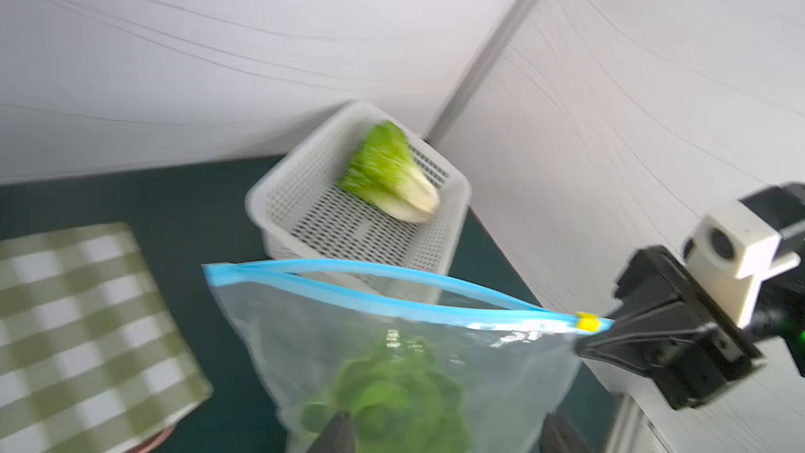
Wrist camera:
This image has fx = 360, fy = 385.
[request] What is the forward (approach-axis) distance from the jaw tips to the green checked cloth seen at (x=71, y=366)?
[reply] Approx. 17.4 cm
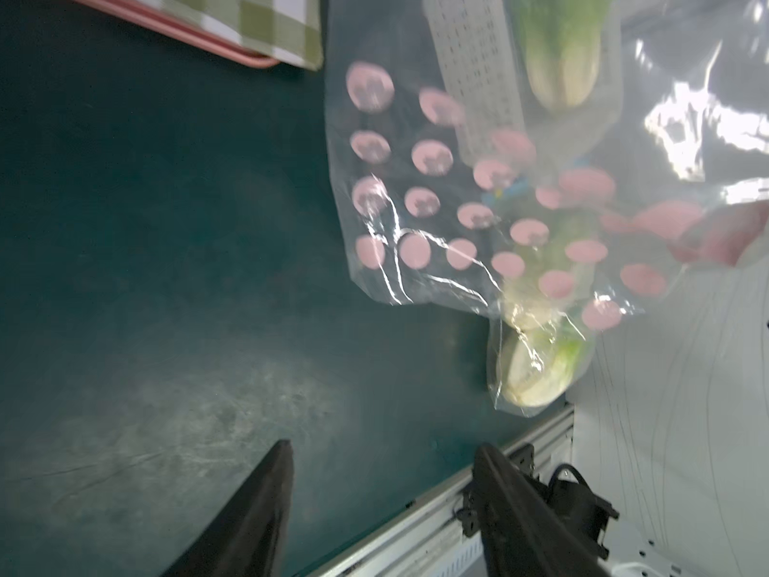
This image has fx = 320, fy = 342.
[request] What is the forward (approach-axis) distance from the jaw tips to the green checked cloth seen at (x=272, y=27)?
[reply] Approx. 22.7 cm
